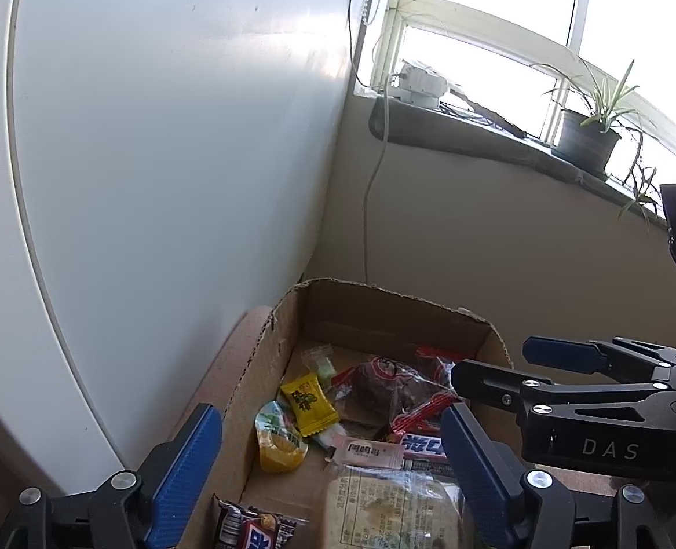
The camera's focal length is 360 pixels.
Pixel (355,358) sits 0.292 meters from the camera.
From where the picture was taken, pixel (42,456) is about 0.079 meters away.
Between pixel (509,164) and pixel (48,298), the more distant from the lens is pixel (509,164).
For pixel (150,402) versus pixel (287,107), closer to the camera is pixel (150,402).
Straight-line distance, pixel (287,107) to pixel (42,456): 0.318 meters.
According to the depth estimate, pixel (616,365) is 0.150 meters from the camera.
